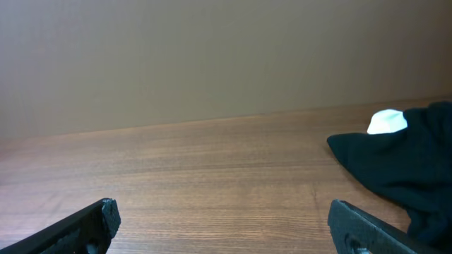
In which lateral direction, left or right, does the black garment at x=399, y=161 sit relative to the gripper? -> right
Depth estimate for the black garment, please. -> 35.0 centimeters
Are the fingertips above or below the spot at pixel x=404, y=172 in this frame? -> below
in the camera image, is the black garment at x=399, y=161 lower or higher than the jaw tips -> higher
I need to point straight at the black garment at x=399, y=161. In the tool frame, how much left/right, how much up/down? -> 26.9 centimeters to the right, 12.4 centimeters down
